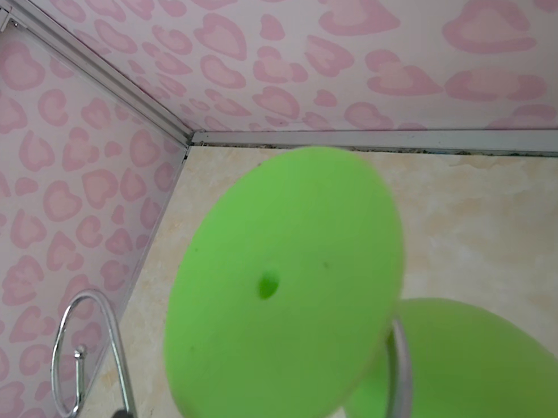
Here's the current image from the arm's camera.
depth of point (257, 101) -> about 0.581 m
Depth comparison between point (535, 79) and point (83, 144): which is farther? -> point (83, 144)
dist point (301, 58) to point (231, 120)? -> about 0.241 m
